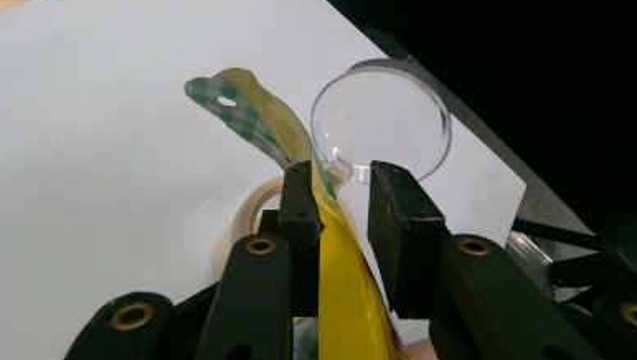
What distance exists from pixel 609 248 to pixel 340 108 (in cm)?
33.1

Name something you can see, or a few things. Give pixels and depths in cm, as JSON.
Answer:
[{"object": "bag", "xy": [347, 303], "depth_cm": 8.1}]

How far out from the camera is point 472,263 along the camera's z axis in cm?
7.0

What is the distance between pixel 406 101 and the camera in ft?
0.63

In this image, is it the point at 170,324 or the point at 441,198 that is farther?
the point at 441,198

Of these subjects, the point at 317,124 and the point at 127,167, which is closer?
the point at 317,124

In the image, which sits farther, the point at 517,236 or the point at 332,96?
the point at 517,236

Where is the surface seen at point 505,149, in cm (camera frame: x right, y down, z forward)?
(71.9, -11.7, 139.4)

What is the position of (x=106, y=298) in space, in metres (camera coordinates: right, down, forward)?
(-0.146, 0.081, 0.240)

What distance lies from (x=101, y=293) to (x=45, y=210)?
0.235 feet

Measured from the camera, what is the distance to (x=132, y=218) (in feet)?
0.88

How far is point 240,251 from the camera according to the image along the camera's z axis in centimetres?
7.3

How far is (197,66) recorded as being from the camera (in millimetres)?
344

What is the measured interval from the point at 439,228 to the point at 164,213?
9.79 inches

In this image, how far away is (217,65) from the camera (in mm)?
355

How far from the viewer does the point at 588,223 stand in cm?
132.6

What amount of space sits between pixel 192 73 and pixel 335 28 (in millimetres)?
199

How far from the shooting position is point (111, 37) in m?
0.32
